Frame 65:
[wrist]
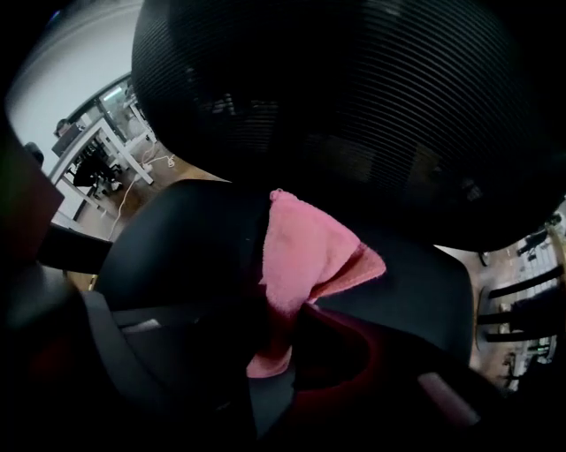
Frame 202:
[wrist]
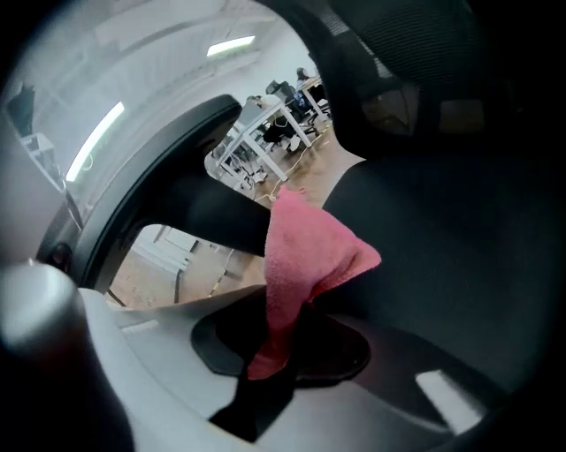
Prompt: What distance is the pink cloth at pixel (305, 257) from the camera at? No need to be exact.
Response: Estimated at 9 centimeters.

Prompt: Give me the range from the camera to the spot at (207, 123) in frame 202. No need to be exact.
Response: The camera is 8 centimeters from the spot at (207, 123) in frame 202.

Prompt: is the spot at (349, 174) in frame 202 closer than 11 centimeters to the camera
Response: no

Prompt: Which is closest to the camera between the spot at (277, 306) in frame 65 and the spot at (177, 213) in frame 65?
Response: The spot at (277, 306) in frame 65 is in front.

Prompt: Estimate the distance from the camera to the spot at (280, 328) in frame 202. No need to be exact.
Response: Its depth is about 8 centimeters.

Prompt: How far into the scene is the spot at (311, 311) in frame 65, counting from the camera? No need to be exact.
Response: About 8 centimeters from the camera.

